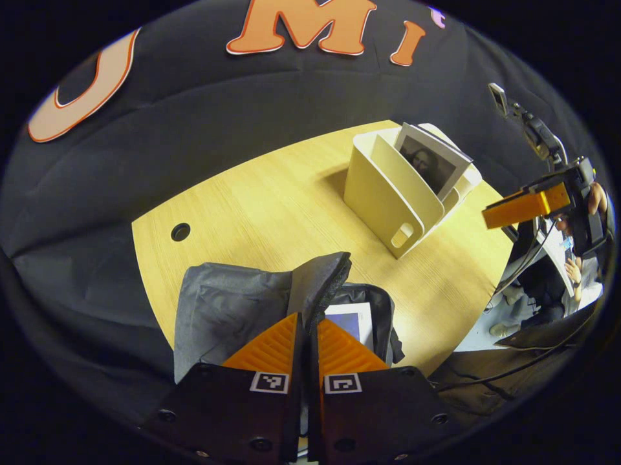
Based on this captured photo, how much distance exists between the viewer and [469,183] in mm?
394

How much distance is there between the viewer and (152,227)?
0.456 meters

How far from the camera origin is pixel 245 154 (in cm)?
55.3

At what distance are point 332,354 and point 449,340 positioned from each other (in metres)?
0.433

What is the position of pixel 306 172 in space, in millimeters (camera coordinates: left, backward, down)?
(11, -577, -197)

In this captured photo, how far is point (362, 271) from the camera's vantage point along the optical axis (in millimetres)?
425

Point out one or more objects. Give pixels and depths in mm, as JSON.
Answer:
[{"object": "schoolbag", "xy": [253, 310], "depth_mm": 337}, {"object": "counter", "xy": [266, 206], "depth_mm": 506}]

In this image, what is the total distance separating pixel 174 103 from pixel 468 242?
2.683ft

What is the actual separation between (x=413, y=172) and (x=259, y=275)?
1.258ft

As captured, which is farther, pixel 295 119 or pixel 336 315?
pixel 295 119

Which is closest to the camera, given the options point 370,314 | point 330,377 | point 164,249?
point 330,377

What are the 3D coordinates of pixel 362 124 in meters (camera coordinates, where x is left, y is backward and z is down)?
(-0.211, -0.706, -0.493)

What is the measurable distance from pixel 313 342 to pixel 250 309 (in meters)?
0.276

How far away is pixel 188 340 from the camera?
279 millimetres

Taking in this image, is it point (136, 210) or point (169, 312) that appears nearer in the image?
point (169, 312)

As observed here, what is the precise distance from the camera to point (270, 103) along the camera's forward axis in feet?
1.387

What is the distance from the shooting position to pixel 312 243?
45.9 centimetres

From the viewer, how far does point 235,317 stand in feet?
1.066
